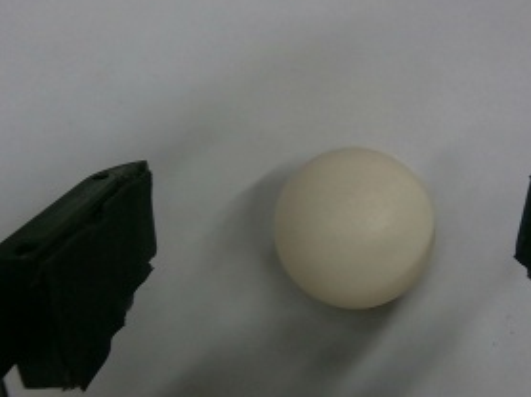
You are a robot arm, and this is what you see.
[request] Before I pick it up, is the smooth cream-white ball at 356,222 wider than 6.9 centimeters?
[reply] no
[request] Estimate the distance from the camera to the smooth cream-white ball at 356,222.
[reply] approximately 9.0 centimeters
